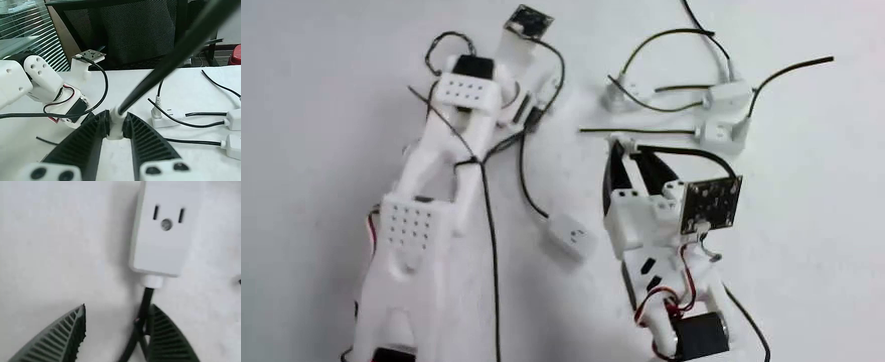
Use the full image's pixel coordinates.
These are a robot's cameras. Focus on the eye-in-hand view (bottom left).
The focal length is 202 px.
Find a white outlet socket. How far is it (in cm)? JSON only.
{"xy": [167, 225], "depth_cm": 11.6}
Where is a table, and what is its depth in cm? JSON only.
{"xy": [21, 234], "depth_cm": 14.1}
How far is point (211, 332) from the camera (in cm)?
12.9
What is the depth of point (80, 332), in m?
0.112
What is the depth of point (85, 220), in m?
0.134
